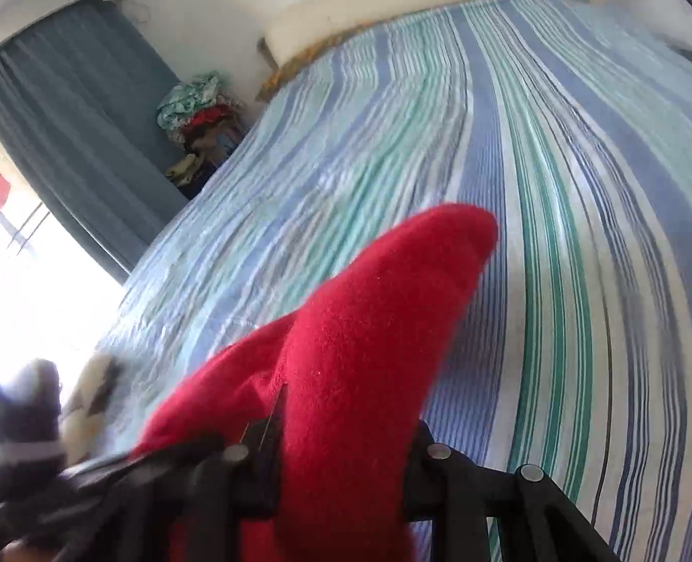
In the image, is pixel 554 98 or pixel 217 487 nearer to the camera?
pixel 217 487

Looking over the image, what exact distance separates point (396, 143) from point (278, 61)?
1.345 m

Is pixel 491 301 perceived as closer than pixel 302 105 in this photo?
Yes

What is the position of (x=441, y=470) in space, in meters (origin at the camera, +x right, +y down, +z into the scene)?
(0.026, 0.049, 0.068)

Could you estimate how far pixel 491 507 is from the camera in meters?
0.058

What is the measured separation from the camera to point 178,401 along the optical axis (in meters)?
0.118

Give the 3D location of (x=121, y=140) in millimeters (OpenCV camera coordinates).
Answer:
(-1263, -852, 1315)

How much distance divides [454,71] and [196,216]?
87.5 cm

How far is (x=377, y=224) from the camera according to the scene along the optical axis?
13.74 inches

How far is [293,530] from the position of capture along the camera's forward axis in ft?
0.199

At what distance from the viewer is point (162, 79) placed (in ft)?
5.336

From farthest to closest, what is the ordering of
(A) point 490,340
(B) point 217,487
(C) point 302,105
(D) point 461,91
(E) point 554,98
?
(C) point 302,105 → (D) point 461,91 → (E) point 554,98 → (A) point 490,340 → (B) point 217,487

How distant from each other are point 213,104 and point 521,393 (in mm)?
2120

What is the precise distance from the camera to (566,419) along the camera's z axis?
0.131 meters

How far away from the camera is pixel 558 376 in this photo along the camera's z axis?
15.0 centimetres

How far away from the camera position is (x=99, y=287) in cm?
144.4

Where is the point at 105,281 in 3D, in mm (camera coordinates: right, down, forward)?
(-1433, -39, 1465)

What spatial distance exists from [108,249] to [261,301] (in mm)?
1557

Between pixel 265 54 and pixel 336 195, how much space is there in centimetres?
157.5

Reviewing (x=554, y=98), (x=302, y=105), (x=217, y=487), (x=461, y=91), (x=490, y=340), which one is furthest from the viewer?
(x=302, y=105)

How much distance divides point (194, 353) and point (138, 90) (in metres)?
2.187

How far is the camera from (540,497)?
5.4 cm

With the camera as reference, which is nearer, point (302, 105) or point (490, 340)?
point (490, 340)
